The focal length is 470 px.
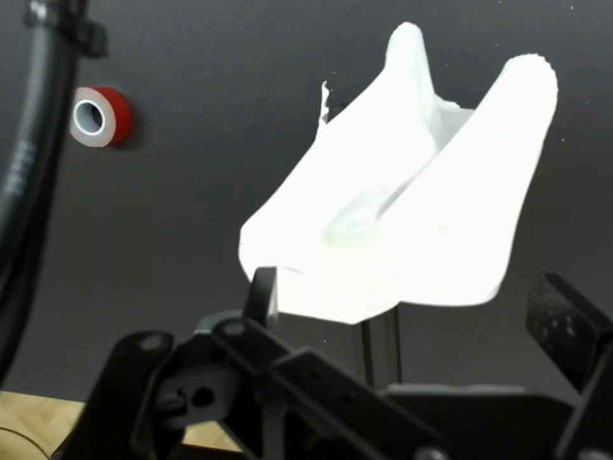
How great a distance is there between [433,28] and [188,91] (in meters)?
0.213

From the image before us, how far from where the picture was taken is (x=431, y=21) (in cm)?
35.7

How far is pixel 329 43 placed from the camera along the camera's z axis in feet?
1.243

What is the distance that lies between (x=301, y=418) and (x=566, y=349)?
0.090 meters

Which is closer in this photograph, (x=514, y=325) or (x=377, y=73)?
(x=377, y=73)

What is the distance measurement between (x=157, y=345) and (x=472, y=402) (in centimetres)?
6.9

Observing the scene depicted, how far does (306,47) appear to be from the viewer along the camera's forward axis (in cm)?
38.4

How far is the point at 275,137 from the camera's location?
417 mm

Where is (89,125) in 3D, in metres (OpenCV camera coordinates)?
(-0.196, -0.095, 0.431)

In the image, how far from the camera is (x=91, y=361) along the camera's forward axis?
56.7cm

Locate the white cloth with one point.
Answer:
[392, 199]

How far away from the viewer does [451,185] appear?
159mm

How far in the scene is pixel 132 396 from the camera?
0.299 ft

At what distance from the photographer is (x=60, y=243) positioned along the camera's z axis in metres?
0.512

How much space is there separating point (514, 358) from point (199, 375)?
1.369ft

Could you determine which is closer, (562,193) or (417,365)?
(562,193)

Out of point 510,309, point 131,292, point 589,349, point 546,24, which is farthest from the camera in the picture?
point 131,292

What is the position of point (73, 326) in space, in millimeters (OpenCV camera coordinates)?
(-271, 112, 553)
